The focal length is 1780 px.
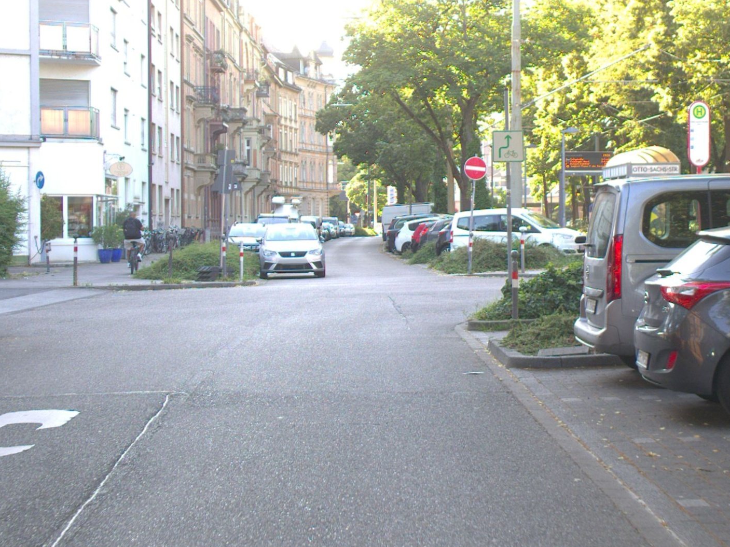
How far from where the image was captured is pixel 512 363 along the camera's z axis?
18334 mm

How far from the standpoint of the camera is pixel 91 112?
2419 inches

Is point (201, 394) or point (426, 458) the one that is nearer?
point (426, 458)

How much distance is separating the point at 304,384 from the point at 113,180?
46.8m

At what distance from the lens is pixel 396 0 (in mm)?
70531

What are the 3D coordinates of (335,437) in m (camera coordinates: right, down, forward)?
(-0.20, 1.14, 12.43)

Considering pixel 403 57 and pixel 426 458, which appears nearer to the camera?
pixel 426 458

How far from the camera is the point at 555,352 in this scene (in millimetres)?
17575

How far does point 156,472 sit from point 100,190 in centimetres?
5169

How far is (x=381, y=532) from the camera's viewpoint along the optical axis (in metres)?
8.83

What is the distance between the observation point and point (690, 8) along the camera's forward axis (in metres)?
62.9

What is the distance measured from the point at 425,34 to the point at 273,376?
52542mm

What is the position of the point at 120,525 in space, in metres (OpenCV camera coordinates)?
(-1.24, 1.27, 9.00)

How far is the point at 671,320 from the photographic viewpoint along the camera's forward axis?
12836 millimetres

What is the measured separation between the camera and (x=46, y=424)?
1335 centimetres

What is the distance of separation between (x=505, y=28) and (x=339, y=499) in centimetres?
5844

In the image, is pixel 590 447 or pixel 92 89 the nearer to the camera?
pixel 590 447

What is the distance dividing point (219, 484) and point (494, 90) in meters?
56.1

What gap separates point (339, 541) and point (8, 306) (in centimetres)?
2139

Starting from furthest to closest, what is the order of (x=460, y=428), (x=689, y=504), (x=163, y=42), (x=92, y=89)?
1. (x=163, y=42)
2. (x=92, y=89)
3. (x=460, y=428)
4. (x=689, y=504)

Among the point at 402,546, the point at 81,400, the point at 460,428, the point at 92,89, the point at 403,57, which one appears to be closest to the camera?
the point at 402,546

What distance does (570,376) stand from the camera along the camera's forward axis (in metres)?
16.7

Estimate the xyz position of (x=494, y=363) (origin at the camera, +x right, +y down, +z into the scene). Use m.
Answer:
(1.32, 0.91, 18.05)
